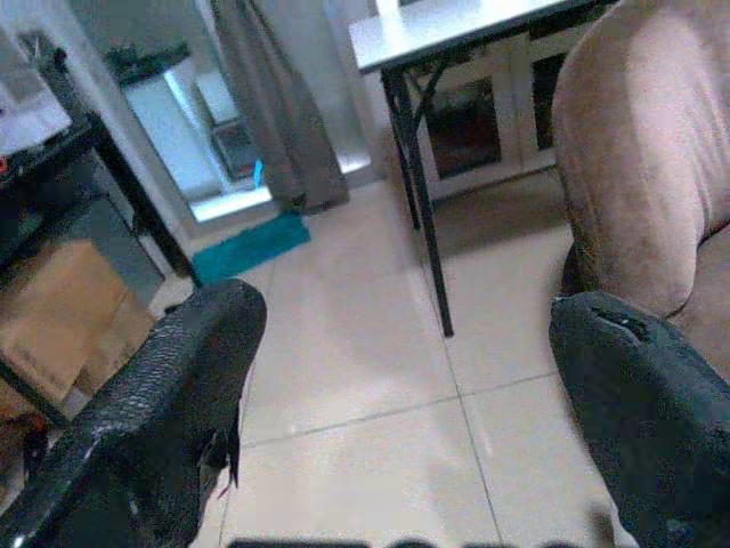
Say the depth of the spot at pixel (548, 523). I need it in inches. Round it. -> 31 inches.
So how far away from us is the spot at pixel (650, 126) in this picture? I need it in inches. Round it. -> 22 inches.
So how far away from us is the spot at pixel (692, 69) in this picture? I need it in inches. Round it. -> 24 inches.
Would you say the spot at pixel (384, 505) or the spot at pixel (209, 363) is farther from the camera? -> The spot at pixel (384, 505).
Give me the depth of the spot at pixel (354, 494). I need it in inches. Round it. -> 36 inches.
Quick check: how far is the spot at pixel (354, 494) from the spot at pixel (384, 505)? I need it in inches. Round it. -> 3 inches.
